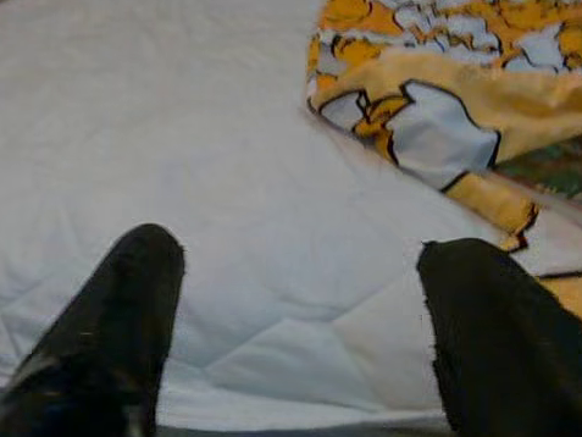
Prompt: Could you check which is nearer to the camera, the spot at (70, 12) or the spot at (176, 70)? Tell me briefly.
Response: The spot at (176, 70), by the look of it.

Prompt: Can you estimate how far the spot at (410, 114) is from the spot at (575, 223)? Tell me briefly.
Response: Close to 17.0 centimeters.

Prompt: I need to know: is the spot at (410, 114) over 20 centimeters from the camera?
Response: Yes

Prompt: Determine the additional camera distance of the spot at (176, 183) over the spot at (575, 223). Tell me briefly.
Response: It's 12.3 centimeters farther away.

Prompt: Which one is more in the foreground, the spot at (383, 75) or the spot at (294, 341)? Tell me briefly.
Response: The spot at (294, 341).

